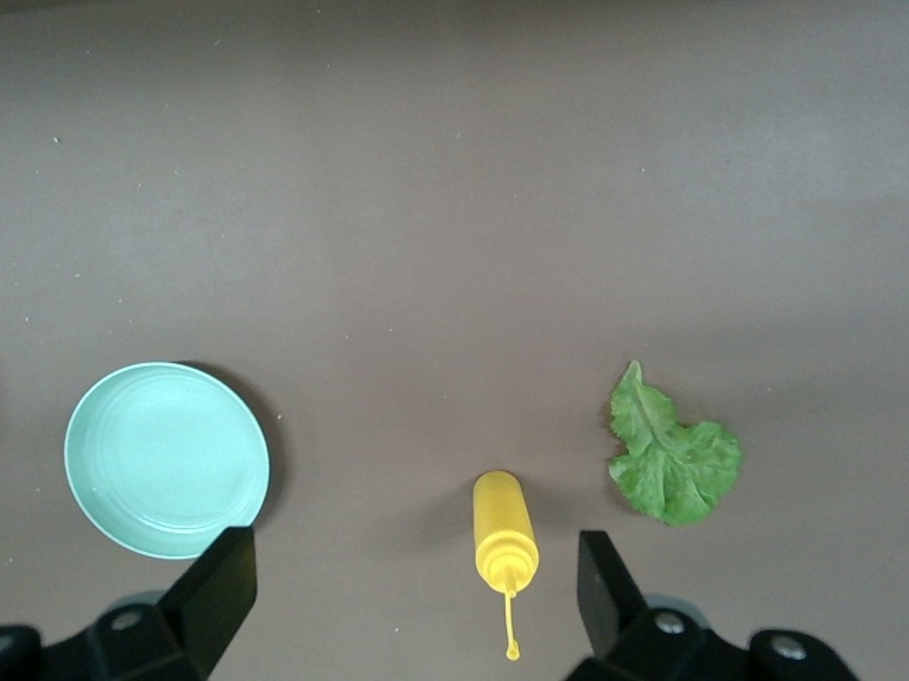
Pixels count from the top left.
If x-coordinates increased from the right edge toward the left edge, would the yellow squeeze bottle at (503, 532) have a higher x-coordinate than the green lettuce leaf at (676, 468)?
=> yes
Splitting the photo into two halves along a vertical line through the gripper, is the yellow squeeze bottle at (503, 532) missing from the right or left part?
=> left
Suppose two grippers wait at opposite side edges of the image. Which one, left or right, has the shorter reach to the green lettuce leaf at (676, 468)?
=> right
